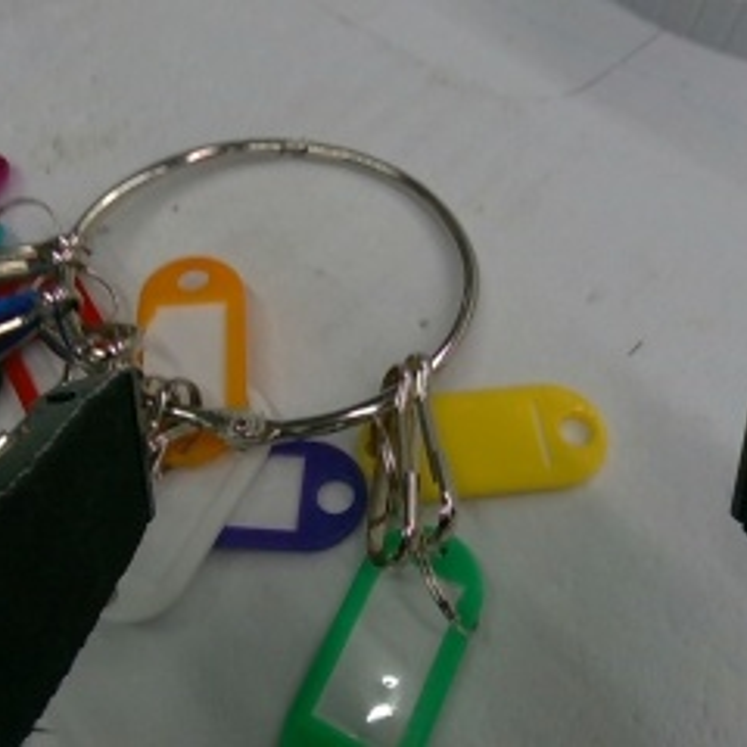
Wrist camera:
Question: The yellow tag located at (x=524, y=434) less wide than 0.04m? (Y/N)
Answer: Y

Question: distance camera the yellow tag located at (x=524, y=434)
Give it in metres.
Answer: 0.130m

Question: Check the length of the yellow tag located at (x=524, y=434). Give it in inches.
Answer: 1.3in

